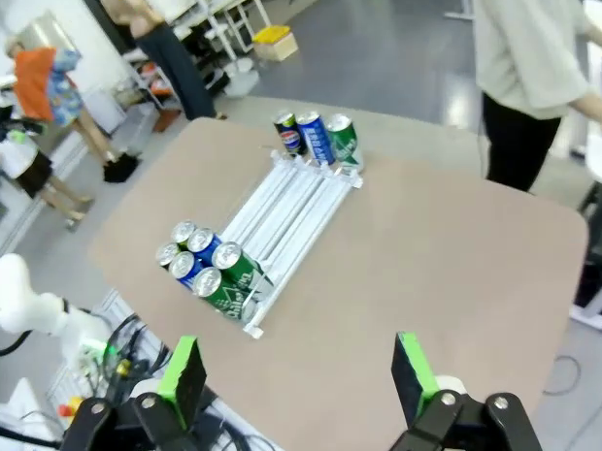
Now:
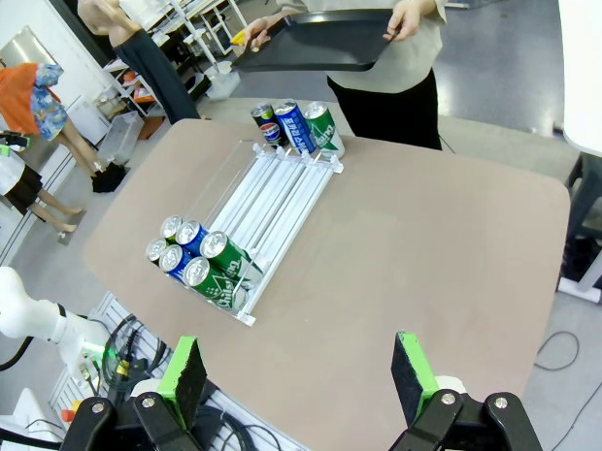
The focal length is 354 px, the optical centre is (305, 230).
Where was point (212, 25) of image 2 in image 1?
[234, 22]
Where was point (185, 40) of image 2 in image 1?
[207, 35]
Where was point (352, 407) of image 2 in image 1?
[356, 429]
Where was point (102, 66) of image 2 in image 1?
[121, 54]
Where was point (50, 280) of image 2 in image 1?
[55, 267]
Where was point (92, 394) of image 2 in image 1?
[91, 391]
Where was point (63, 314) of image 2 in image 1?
[66, 310]
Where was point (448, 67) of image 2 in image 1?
[468, 81]
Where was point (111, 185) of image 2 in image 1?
[122, 176]
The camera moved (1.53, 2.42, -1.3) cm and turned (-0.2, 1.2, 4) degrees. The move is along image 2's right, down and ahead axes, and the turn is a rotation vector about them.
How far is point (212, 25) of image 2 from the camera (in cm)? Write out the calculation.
Same point in image 1: (234, 22)
Lens distortion: too large to triangulate
Depth ≈ 341.7 cm
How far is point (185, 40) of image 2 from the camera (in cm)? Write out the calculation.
Same point in image 1: (207, 35)
Lens distortion: too large to triangulate
Depth ≈ 279.4 cm
